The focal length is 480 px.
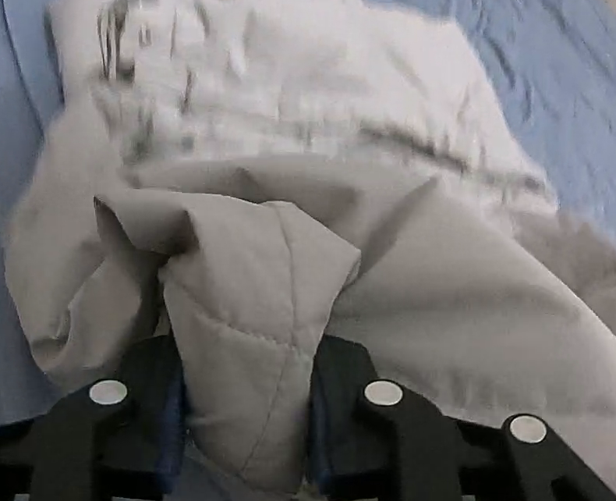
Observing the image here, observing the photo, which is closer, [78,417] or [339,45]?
[78,417]

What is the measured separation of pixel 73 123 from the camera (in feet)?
0.80

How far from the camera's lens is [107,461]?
64mm

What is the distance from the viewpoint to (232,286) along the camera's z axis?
9.0 centimetres

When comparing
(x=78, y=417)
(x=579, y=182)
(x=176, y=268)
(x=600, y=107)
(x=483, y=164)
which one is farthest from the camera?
(x=600, y=107)

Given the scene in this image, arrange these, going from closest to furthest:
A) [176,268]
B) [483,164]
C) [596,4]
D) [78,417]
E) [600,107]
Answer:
[78,417], [176,268], [483,164], [600,107], [596,4]

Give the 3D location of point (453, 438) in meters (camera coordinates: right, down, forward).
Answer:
(0.023, 0.030, 0.070)

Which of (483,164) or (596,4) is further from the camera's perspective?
(596,4)

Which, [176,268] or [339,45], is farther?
[339,45]

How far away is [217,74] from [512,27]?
2.786ft

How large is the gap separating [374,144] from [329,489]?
1.021 ft

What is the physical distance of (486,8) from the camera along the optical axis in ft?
2.96

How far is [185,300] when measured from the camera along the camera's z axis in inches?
3.65

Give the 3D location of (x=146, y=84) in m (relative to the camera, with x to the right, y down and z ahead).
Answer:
(-0.100, -0.103, 0.284)

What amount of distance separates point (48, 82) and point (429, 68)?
0.33m

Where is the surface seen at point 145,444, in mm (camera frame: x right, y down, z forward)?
(-24, 31, 69)

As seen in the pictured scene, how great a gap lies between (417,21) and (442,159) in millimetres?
159

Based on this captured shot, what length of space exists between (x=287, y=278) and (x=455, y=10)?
2.965 ft

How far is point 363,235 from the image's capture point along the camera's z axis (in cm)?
11.8

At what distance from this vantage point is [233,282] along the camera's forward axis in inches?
3.57

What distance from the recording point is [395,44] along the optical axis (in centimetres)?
39.4

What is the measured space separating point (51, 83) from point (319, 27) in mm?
216

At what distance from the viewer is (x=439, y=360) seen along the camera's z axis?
0.377ft
